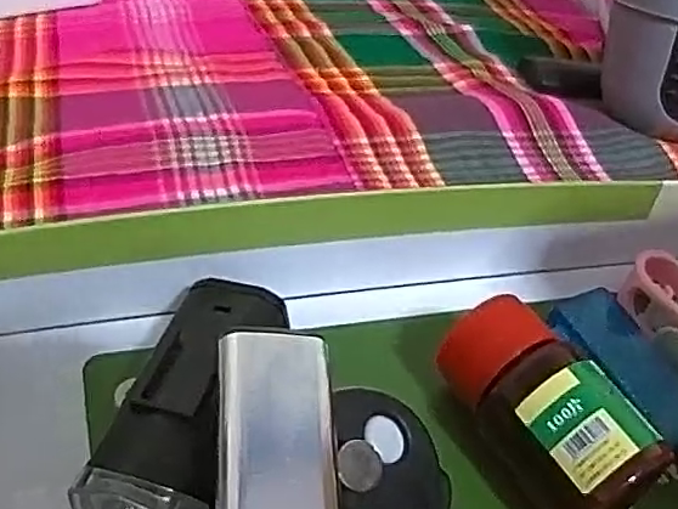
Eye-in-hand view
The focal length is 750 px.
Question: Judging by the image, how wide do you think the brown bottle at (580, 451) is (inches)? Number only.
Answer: 1.2

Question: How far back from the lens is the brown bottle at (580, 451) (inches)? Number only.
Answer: 5.7

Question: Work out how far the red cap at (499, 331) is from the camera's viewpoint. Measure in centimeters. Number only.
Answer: 16.5

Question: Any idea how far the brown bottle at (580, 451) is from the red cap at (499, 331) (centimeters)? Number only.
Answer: 3.4

